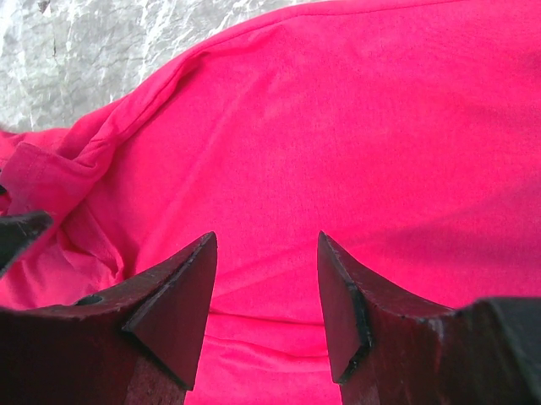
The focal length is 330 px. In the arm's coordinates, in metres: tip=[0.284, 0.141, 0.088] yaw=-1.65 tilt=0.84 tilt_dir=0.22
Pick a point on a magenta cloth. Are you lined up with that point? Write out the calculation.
Magenta cloth: at (376, 124)
Going straight down, the gripper lands at: (306, 219)
Gap right in the image ≈ 0.043 m
Gap up in the image ≈ 0.061 m
Image right, in the arm's axes = (cos(yaw), sin(yaw)) = (cos(-1.65), sin(-1.65)) = (-0.079, -0.997)
Image up, in the arm's axes = (-sin(yaw), cos(yaw)) = (0.997, -0.079)
Move = gap right * image right + gap up * image up = 0.043 * (-0.079, -0.997) + 0.061 * (0.997, -0.079) = (0.057, -0.048) m
Goal = tip + move = (0.284, 0.141) + (0.057, -0.048) = (0.341, 0.093) m
Distance to move = sqrt(0.057^2 + (-0.048)^2) = 0.075 m
Lined up (within 0.02 m)? 0.075 >= 0.02, so no
